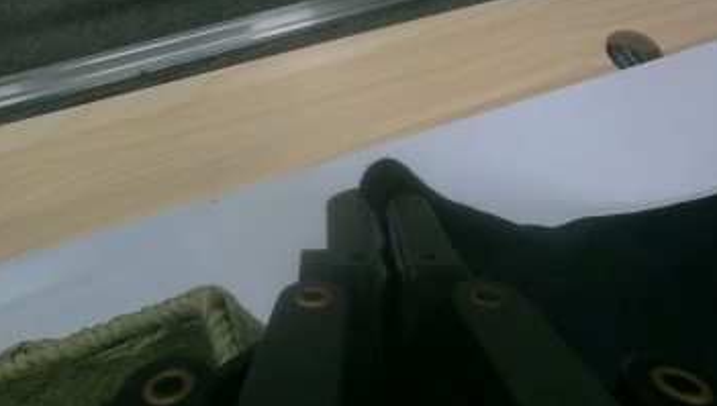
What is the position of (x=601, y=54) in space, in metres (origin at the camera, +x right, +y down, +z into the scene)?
(0.196, -0.121, 0.369)

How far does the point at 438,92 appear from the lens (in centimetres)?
33.0

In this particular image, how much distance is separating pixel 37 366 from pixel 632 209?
318 millimetres

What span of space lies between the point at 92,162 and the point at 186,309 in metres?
0.203

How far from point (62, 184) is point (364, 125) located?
0.650 ft

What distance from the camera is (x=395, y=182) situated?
0.423 ft

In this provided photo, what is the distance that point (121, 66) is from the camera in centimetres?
103.2

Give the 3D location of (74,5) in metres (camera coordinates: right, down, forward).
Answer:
(-0.726, -0.507, 1.075)

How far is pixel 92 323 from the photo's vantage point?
0.217m

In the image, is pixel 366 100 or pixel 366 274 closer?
pixel 366 274

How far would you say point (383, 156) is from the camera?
0.279 m

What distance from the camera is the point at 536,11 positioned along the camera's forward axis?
0.376 m

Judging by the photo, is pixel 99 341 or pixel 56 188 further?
pixel 56 188

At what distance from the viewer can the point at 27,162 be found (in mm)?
263

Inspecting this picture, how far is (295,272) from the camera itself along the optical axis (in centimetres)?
24.3

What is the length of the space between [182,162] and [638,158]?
11.91 inches

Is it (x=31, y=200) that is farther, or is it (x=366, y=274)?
(x=31, y=200)

